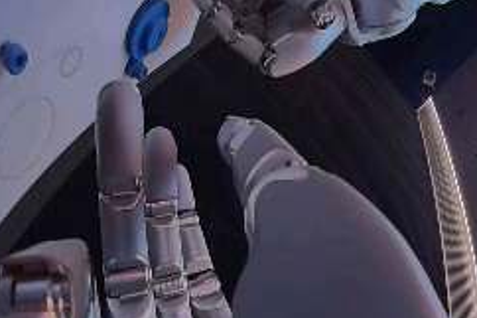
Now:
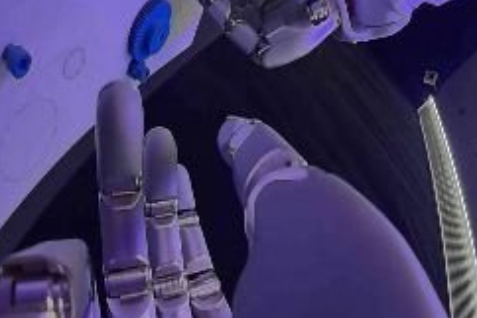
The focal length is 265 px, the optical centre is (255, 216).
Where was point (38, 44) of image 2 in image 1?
[34, 41]
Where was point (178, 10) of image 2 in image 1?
[176, 9]
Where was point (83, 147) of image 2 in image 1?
[81, 145]
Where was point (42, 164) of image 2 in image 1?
[39, 162]
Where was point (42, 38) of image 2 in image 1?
[38, 35]
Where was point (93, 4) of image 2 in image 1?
[91, 2]
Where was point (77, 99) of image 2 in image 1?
[75, 97]
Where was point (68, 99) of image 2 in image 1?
[65, 97]
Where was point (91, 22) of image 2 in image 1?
[89, 20]
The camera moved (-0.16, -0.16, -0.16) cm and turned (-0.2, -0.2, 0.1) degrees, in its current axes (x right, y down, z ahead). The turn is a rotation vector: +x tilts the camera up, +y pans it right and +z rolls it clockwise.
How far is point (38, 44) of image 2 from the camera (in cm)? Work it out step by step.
Match in image 1: (34, 41)
Lens distortion: too large to triangulate
Depth by eye ≈ 12.9 cm
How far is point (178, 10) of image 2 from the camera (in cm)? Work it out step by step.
Match in image 1: (176, 9)
Lens distortion: too large to triangulate
Depth by eye ≈ 29.9 cm
